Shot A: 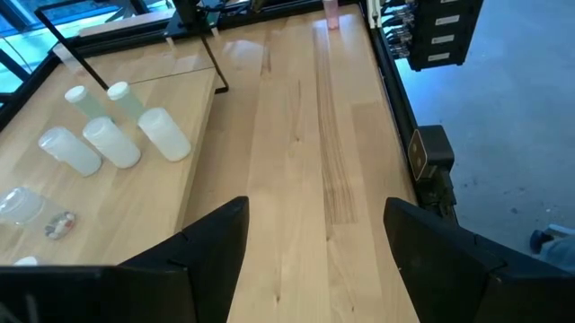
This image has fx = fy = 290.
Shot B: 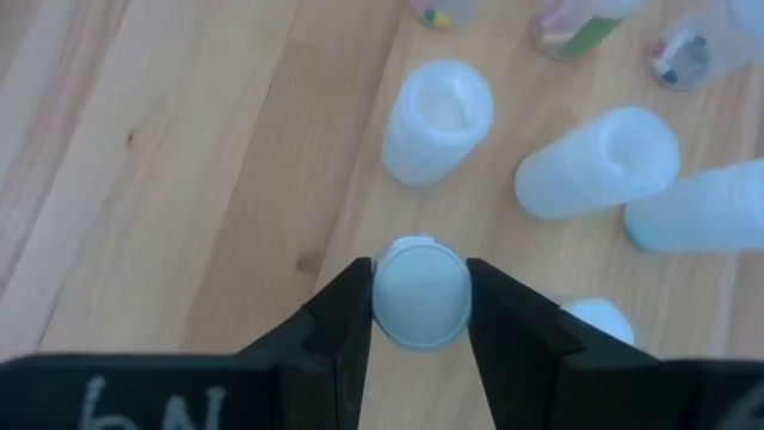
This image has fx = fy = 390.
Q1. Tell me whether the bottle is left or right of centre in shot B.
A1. right

